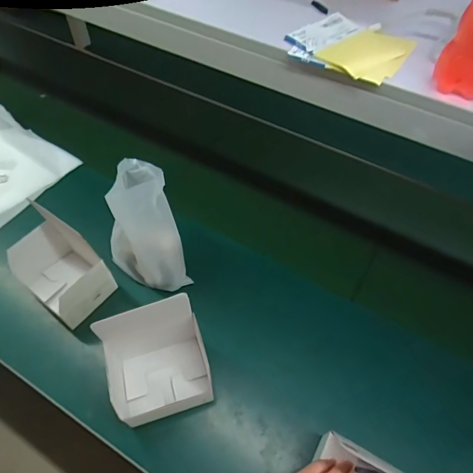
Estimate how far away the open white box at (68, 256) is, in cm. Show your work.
Edge pixels: (29, 201), (117, 287)
Real size: about 23.8 cm
Size in pixels = sqrt((117 - 29)^2 + (287 - 201)^2) = 123 px
Focal length: about 380 px
Distance = focal length * real size / size in pixels = 380 * 23.8 / 123 = 73.5 cm
